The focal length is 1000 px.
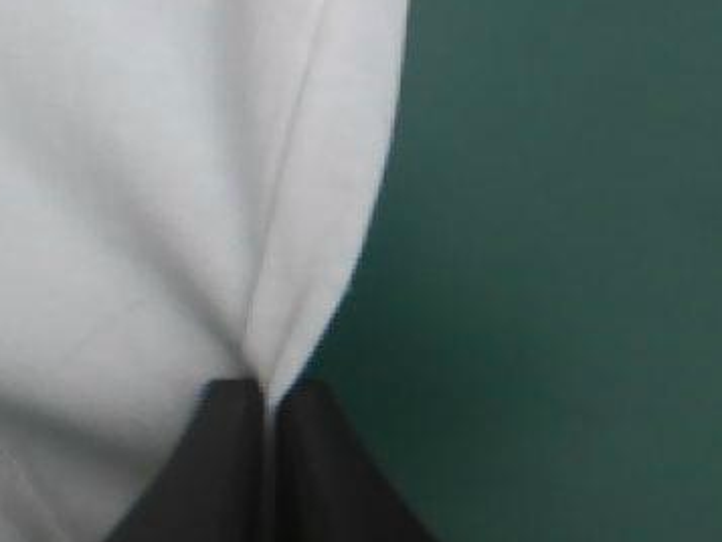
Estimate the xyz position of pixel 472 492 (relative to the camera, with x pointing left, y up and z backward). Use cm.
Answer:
(-2.3, -4.7, -22.2)

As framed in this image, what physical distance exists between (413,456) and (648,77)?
0.096m

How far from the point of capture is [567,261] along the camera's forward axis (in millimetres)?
221

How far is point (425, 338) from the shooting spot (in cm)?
22.1

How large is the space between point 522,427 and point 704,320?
0.145ft

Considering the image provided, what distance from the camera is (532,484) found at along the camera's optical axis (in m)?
0.222

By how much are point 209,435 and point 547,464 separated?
134mm

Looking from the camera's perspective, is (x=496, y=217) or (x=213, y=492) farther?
(x=496, y=217)

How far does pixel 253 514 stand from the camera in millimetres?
100

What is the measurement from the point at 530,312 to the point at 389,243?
0.109 ft

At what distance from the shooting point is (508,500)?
8.74 inches

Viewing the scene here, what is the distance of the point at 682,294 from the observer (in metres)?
0.222

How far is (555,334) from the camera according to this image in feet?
0.727

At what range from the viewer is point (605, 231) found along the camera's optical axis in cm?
22.1

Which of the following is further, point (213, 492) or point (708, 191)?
point (708, 191)

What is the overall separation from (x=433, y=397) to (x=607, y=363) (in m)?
0.037

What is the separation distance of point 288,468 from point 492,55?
5.52 inches

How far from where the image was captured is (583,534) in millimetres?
223

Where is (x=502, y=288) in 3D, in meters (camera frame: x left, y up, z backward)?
(-0.030, -0.003, -0.221)

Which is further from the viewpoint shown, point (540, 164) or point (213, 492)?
point (540, 164)

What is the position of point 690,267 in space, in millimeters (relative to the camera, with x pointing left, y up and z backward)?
(-69, 1, -222)
